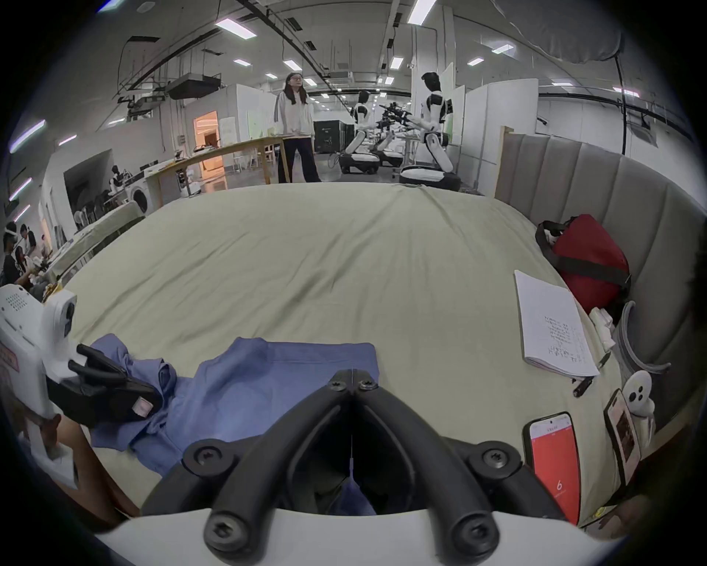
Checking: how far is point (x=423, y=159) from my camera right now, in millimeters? 4533 millimeters
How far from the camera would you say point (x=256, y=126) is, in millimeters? 5316 millimeters
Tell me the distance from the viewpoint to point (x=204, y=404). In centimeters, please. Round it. 16 centimeters
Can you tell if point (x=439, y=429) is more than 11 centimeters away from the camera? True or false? true
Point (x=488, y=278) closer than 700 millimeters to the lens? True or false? true
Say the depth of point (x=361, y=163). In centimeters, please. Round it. 324 centimeters
